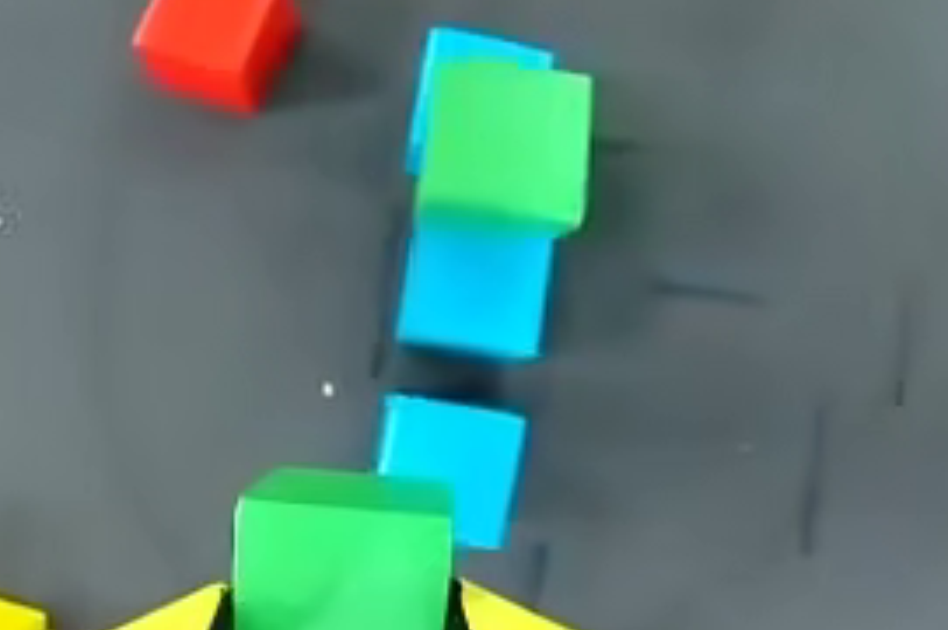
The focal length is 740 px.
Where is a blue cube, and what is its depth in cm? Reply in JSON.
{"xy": [463, 446], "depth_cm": 15.5}
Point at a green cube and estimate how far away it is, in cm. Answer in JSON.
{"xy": [337, 551], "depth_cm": 9.9}
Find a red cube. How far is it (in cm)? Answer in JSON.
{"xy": [215, 36], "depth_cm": 16.3}
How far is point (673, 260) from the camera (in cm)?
18.7
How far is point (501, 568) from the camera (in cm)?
18.2
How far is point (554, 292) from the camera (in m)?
0.187
